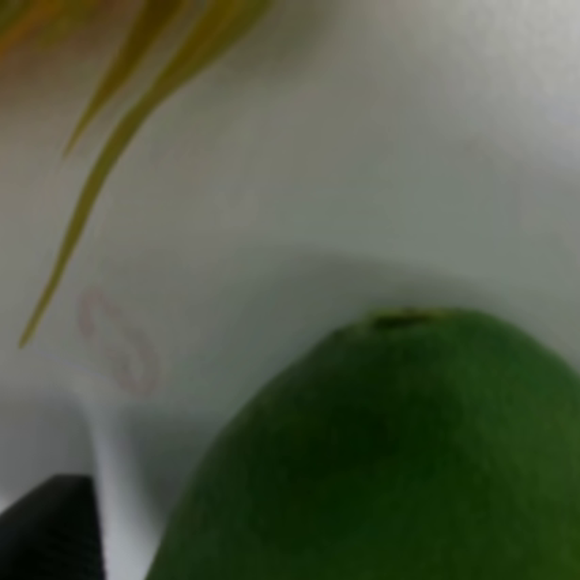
Input: How big is the sideways gap from the hand to the point at (432,478), and which way? I need it in meters.
Output: right by 0.001 m
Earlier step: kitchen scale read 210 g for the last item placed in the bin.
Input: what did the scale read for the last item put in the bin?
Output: The scale read 210 g.
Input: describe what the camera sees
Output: A blurry close-up of a rounded green fruit-like object on a pale surface, with thin yellow-green pointed strands at the top left and a dark piece in the bottom left corner.
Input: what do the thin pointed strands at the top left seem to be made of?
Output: Leafy plant material, real or fake
